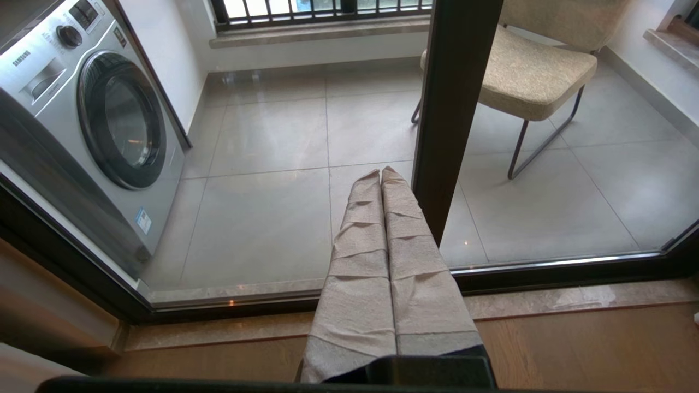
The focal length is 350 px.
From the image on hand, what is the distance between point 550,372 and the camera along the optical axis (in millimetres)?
1009

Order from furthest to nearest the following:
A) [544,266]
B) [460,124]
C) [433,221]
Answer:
[544,266] > [433,221] > [460,124]

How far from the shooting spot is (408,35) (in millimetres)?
1618

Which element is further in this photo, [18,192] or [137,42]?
[137,42]

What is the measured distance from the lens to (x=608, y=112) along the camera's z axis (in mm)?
1608

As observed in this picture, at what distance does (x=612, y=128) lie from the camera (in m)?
1.54

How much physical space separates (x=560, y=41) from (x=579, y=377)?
1.18m

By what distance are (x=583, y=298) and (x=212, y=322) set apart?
1176mm

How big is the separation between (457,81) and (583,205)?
1.01 meters

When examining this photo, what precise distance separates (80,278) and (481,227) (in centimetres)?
120.4

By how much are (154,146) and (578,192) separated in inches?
60.87

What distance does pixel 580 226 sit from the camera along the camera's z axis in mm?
1244

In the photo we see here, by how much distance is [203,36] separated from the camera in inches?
60.88

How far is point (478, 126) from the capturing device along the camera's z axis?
1.56 metres

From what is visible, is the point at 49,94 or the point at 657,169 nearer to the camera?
the point at 49,94

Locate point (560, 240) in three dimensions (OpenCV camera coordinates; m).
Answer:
(0.702, 0.104, 1.211)

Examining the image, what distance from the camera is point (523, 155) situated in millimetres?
1458

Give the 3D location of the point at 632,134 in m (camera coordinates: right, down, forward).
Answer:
(1.192, -0.328, 1.514)

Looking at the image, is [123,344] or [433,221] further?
[123,344]

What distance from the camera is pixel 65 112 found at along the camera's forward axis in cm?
88.0

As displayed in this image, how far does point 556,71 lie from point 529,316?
85.4 centimetres

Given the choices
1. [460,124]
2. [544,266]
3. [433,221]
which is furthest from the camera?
[544,266]

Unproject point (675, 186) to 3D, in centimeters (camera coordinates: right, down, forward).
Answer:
(120.1, -9.5, 132.7)
